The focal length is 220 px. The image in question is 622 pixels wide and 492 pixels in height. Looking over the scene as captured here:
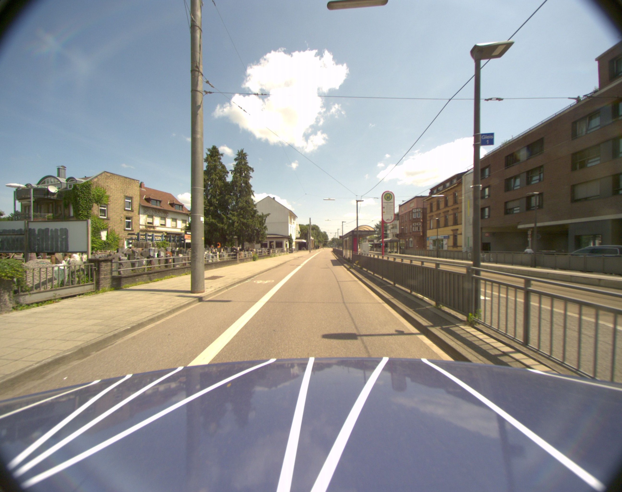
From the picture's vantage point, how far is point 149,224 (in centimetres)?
3693

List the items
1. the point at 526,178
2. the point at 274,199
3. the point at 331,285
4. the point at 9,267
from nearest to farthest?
the point at 9,267, the point at 331,285, the point at 526,178, the point at 274,199

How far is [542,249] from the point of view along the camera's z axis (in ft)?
87.8

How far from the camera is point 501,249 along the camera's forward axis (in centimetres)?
3267

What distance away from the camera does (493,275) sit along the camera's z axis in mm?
12935

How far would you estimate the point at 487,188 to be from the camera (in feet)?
104

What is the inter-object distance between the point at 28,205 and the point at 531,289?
5656 centimetres

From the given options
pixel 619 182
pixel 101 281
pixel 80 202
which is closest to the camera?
pixel 101 281

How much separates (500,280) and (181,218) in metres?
47.7

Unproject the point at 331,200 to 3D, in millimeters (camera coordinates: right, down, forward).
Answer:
(2792, -6906, 31494)

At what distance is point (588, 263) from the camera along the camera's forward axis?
10878mm

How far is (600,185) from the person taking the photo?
18175mm

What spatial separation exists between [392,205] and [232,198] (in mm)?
25837

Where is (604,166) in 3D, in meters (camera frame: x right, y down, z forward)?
(23.88, -6.65, 17.86)

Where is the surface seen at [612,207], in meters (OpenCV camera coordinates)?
(23.88, -3.26, 17.39)

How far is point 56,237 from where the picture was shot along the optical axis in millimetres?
6625

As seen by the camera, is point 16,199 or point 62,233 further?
point 16,199

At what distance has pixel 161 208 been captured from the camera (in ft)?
125

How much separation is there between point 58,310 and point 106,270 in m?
1.66

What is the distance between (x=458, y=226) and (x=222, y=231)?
3895 cm

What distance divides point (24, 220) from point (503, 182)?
62.1 m

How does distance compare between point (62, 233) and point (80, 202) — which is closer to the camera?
point (62, 233)
